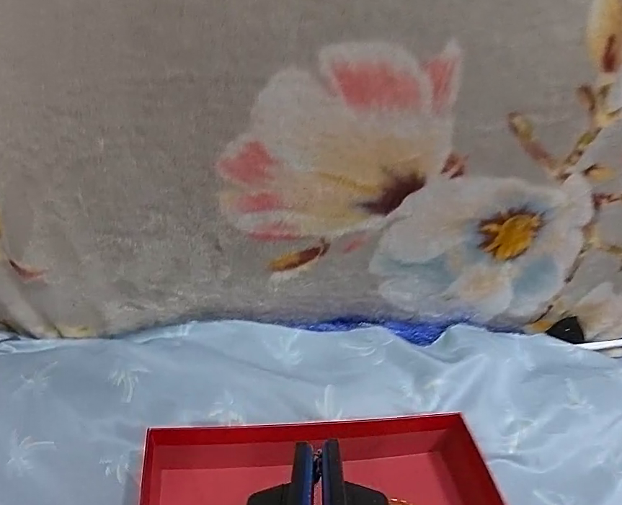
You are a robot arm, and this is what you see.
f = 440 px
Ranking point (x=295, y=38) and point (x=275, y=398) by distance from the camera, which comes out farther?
Point (x=275, y=398)

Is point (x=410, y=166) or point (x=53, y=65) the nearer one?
Point (x=53, y=65)

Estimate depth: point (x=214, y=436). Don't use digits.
Twenty-nine centimetres

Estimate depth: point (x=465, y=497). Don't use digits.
Twenty-nine centimetres

